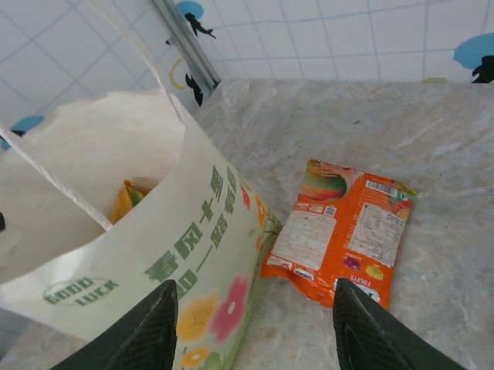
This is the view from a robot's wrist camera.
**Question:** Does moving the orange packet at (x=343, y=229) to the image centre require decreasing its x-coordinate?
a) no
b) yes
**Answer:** b

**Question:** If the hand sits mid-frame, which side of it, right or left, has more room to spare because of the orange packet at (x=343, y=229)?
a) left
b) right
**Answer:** a

